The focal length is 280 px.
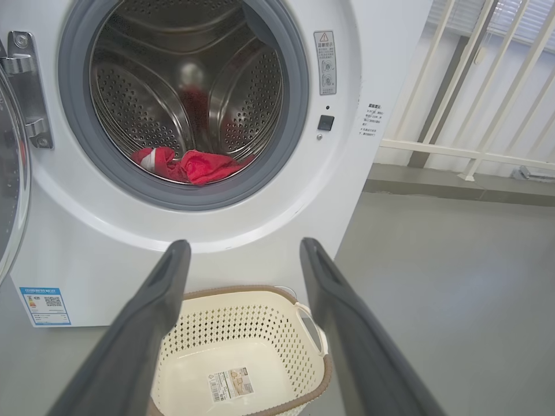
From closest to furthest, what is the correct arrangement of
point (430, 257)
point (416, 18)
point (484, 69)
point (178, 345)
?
point (416, 18) → point (178, 345) → point (430, 257) → point (484, 69)

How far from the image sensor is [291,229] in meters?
0.522

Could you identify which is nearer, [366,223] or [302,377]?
[302,377]

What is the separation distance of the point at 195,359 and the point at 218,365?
4.7 cm

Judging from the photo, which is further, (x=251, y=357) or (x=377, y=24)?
(x=251, y=357)

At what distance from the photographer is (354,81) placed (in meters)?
0.420

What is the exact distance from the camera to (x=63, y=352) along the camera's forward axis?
17.61 inches

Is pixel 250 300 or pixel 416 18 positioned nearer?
pixel 416 18

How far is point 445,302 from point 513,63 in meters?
1.260

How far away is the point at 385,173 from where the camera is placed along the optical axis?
5.081ft

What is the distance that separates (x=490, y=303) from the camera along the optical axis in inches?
37.04

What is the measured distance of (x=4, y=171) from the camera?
25.5cm

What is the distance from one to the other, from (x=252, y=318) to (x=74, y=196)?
414mm

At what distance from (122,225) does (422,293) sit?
860 millimetres

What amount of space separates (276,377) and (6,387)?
0.459m

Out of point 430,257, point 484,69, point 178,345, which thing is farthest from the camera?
point 484,69

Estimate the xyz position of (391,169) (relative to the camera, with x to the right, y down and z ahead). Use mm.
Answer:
(613, -210, 1628)

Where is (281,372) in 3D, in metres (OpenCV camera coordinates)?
(0.009, 0.325, 0.545)

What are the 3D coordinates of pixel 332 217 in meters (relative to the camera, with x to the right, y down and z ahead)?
(0.097, 0.018, 0.523)

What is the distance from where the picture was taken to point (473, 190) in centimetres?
163.1

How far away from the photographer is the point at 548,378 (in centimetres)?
73.2

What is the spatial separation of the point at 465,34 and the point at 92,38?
4.946ft

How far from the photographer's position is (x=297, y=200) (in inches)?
20.11
